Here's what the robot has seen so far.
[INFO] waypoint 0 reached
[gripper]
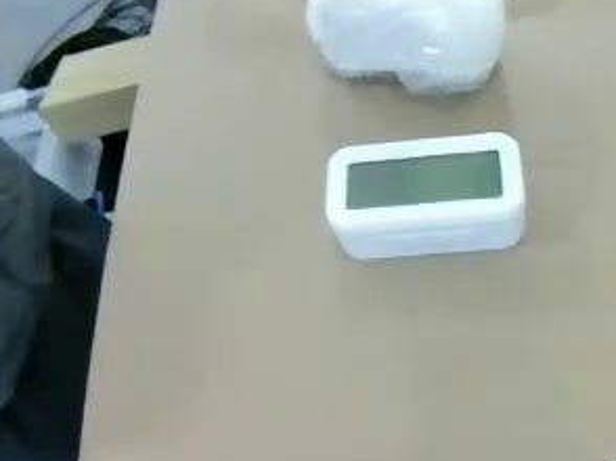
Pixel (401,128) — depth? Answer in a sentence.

Relative to the camera, pixel (401,128) sits at a depth of 604 mm.

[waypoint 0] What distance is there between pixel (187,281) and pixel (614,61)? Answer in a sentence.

The direct distance between pixel (187,281) and pixel (614,61) works out to 389 mm.

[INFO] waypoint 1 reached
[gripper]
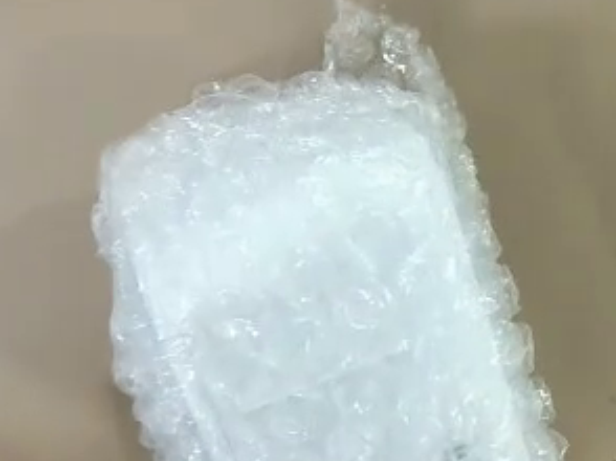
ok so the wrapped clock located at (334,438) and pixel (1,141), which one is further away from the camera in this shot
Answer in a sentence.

Seen from the camera, of the wrapped clock located at (334,438) and pixel (1,141) the further one is pixel (1,141).

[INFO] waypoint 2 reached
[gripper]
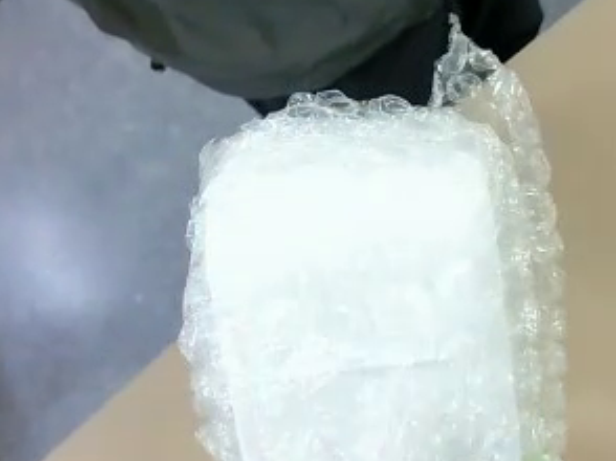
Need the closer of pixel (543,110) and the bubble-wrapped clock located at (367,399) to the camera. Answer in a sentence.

Of the bubble-wrapped clock located at (367,399) and pixel (543,110), the one nearer the lens is the bubble-wrapped clock located at (367,399).

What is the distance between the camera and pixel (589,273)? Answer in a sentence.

The scene depth at pixel (589,273) is 444 mm.

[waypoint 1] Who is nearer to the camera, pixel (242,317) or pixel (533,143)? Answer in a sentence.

From the camera's viewpoint, the closer of pixel (242,317) and pixel (533,143) is pixel (242,317).

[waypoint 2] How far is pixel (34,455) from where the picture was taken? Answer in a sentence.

The image puts pixel (34,455) at a depth of 1814 mm.

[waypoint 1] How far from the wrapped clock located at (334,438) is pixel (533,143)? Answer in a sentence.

The actual distance between pixel (533,143) and the wrapped clock located at (334,438) is close to 103 mm.

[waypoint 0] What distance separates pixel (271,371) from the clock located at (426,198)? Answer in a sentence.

The straight-line distance between pixel (271,371) and the clock located at (426,198) is 162 mm.

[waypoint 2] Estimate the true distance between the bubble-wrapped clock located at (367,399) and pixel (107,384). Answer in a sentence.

Taking depth into account, the bubble-wrapped clock located at (367,399) and pixel (107,384) are 1710 mm apart.

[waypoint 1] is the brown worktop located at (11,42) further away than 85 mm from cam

Yep.

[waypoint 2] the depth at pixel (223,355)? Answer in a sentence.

From where the picture was taken, pixel (223,355) is about 118 mm away.

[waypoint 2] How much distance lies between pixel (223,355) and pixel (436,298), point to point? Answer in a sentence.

The segment joining pixel (223,355) and pixel (436,298) has a length of 34 mm.

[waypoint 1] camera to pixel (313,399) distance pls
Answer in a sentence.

From the look of it, pixel (313,399) is 104 mm from the camera.

